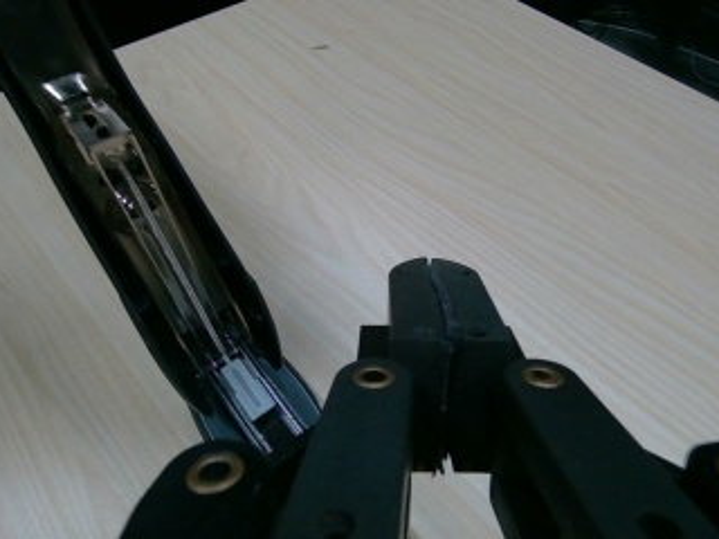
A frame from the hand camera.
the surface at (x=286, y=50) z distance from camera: 0.436 m
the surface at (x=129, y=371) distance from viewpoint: 0.262 m
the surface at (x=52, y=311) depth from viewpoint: 0.283 m
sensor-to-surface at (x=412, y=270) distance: 0.118 m
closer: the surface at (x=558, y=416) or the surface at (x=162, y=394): the surface at (x=558, y=416)
